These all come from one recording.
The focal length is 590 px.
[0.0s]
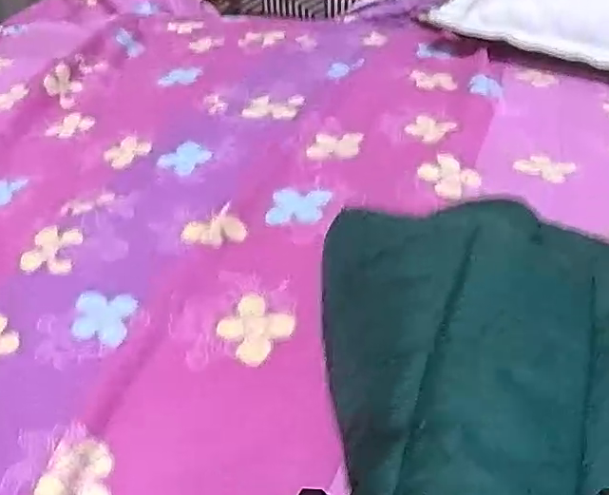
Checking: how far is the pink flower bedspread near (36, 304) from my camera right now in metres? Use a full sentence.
The pink flower bedspread near (36, 304) sits 0.299 meters from the camera.
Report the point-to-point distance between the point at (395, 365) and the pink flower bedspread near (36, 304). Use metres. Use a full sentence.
The estimated distance from the pink flower bedspread near (36, 304) to the point at (395, 365) is 0.216 meters.
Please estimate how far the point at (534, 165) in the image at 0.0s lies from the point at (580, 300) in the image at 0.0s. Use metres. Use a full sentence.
The distance separating the point at (534, 165) in the image at 0.0s and the point at (580, 300) in the image at 0.0s is roughly 0.201 meters.
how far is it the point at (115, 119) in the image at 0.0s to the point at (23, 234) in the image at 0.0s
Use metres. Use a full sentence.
The point at (115, 119) in the image at 0.0s and the point at (23, 234) in the image at 0.0s sit about 0.146 meters from each other.
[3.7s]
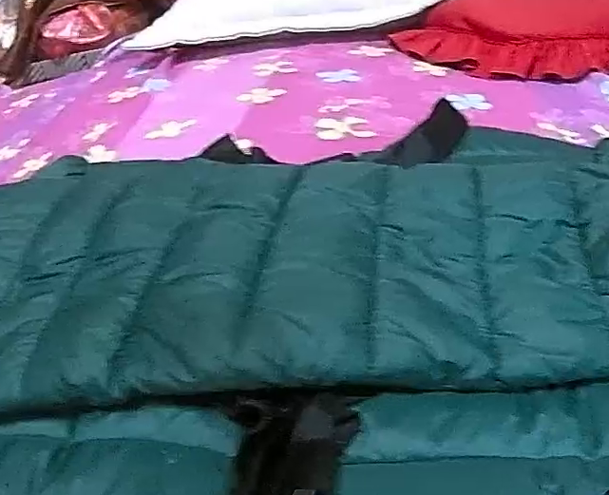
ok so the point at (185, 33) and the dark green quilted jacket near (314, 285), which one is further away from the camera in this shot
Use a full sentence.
Of the point at (185, 33) and the dark green quilted jacket near (314, 285), the one with the larger depth is the point at (185, 33).
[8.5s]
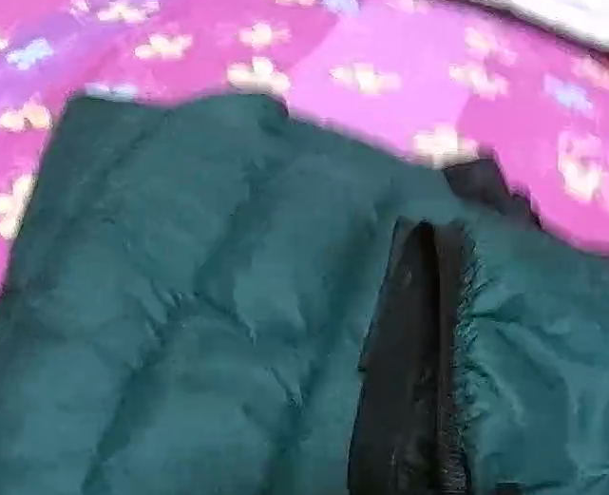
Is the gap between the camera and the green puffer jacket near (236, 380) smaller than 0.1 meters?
no
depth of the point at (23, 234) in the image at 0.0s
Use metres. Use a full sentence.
The estimated depth of the point at (23, 234) in the image at 0.0s from the camera is 0.351 meters.
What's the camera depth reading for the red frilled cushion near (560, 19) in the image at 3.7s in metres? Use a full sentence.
Looking through the camera, the red frilled cushion near (560, 19) in the image at 3.7s is about 0.512 meters away.
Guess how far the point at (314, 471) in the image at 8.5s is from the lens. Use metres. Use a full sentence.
The estimated depth of the point at (314, 471) in the image at 8.5s from the camera is 0.141 meters.
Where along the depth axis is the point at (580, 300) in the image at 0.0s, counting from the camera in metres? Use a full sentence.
The point at (580, 300) in the image at 0.0s has a depth from the camera of 0.197 meters.
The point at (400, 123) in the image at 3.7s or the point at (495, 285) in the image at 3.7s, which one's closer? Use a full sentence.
Of the point at (400, 123) in the image at 3.7s and the point at (495, 285) in the image at 3.7s, the one nearer the lens is the point at (495, 285) in the image at 3.7s.
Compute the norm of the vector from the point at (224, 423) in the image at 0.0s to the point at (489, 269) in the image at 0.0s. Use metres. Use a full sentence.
Going straight from the point at (224, 423) in the image at 0.0s to the point at (489, 269) in the image at 0.0s covers 0.122 meters.
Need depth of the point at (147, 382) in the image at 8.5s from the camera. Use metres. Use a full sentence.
In camera coordinates, the point at (147, 382) in the image at 8.5s has a depth of 0.156 meters.
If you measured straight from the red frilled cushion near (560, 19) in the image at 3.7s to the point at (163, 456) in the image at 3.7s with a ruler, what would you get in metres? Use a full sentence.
In the real scene, the red frilled cushion near (560, 19) in the image at 3.7s and the point at (163, 456) in the image at 3.7s are separated by 0.523 meters, point to point.
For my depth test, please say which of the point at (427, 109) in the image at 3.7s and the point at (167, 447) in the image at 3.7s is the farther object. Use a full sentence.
Between the point at (427, 109) in the image at 3.7s and the point at (167, 447) in the image at 3.7s, the more distant from the lens is the point at (427, 109) in the image at 3.7s.
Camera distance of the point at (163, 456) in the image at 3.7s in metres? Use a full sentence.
Looking through the camera, the point at (163, 456) in the image at 3.7s is about 0.210 meters away.
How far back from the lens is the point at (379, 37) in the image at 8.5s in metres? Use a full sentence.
The point at (379, 37) in the image at 8.5s is at a depth of 0.432 meters.
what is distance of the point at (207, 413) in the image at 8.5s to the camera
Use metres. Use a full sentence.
The range from the camera to the point at (207, 413) in the image at 8.5s is 0.150 meters.
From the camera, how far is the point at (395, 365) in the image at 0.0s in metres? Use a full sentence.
The depth at the point at (395, 365) in the image at 0.0s is 0.178 meters.
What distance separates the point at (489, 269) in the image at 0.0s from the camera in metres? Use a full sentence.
The point at (489, 269) in the image at 0.0s has a depth from the camera of 0.204 meters.
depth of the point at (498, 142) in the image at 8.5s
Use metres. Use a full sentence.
Looking through the camera, the point at (498, 142) in the image at 8.5s is about 0.350 meters away.
